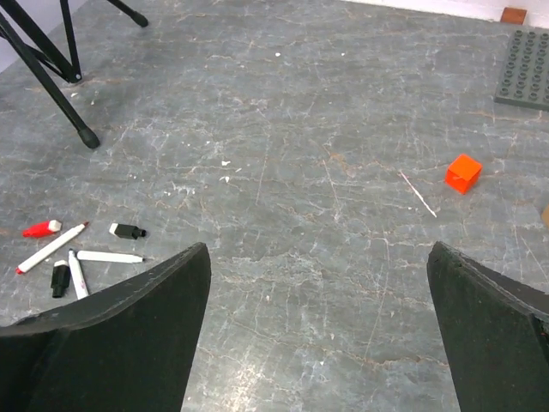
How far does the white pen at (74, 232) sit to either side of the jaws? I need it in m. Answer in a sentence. With respect to the gripper tips, the lateral displacement of the white pen at (74, 232) is 0.285 m to the left.
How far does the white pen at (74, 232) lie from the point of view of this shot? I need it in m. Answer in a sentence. The distance between the lens and the white pen at (74, 232) is 0.423 m.
